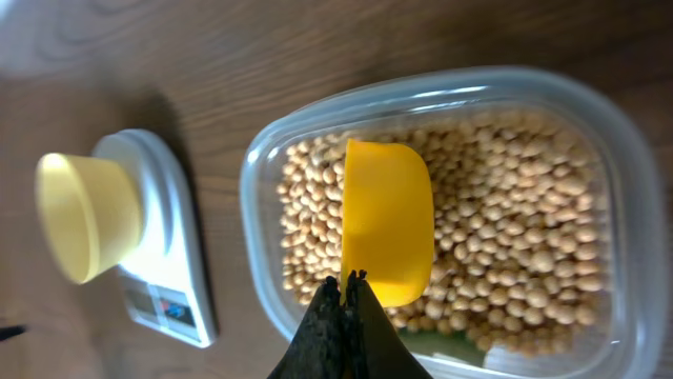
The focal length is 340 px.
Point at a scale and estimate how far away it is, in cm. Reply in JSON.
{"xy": [166, 300], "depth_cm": 35.3}
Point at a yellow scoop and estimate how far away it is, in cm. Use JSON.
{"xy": [389, 217], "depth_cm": 11.5}
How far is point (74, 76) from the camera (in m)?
0.45
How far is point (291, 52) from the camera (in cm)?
23.7
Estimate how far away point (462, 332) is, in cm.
14.0
